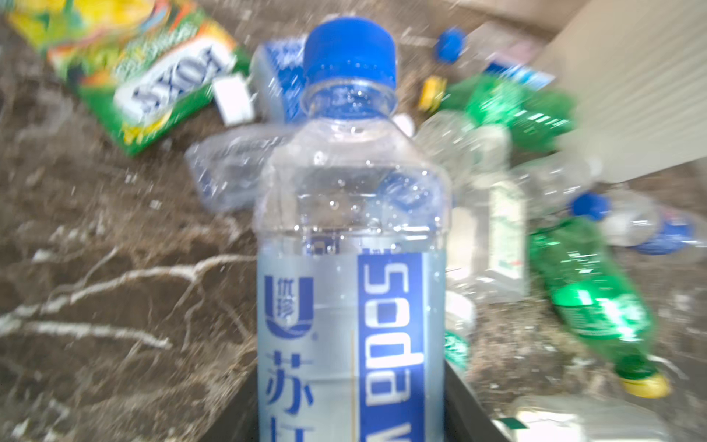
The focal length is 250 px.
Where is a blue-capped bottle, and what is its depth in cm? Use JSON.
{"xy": [364, 302], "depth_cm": 5.8}
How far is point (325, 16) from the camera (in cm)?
29.9
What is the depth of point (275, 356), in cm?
6.0
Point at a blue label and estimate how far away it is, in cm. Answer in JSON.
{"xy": [391, 287], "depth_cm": 5.9}
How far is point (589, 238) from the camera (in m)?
0.23
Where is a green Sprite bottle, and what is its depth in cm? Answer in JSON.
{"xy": [602, 309], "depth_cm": 22.0}
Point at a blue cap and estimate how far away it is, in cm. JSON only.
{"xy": [350, 48], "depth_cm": 7.4}
